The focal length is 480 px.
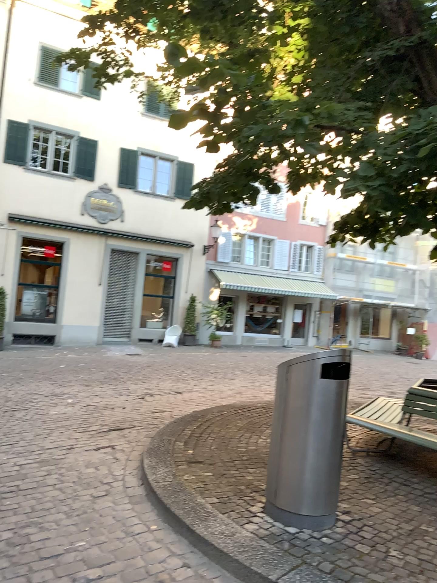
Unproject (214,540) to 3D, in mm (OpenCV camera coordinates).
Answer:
(-22, 1533, 2918)

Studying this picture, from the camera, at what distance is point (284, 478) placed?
10.7 feet

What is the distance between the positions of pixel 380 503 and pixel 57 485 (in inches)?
98.4

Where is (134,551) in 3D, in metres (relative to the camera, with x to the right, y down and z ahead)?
(-0.50, 1.60, 2.92)

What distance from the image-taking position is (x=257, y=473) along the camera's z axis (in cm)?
405

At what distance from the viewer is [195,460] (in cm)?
432

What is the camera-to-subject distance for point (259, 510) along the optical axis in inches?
130

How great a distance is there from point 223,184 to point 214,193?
123mm

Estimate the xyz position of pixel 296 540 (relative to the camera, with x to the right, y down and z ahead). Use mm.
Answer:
(472, 1534, 2920)

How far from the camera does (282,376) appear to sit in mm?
3305

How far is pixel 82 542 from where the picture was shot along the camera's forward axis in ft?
9.86

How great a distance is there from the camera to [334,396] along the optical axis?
316 centimetres

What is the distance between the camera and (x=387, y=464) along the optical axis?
4473 millimetres

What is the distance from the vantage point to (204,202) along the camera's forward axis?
14.5 ft
